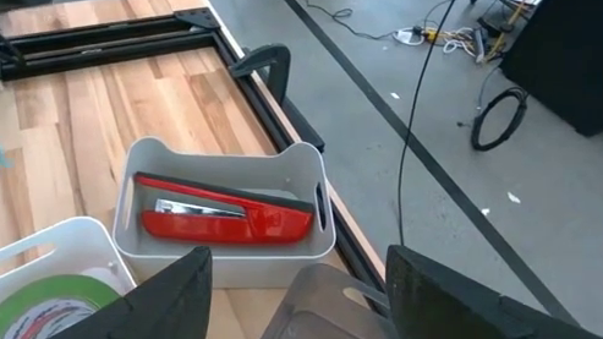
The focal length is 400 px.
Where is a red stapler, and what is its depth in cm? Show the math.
Location: (273, 220)
Edge pixels: (156, 205), (306, 232)
Size in the image = √((306 - 156)² + (232 - 205)²) = 152 px
Actual size ≈ 15.6 cm
Depth = focal length · actual size / size in the image = 400 · 15.6 / 152 = 41.1 cm
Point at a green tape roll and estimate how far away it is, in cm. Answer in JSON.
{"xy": [55, 301], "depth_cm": 32.6}
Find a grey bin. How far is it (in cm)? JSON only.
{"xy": [286, 174], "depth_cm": 45.0}
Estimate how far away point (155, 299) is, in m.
0.072
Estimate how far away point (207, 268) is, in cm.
9.4
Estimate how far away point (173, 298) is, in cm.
7.3
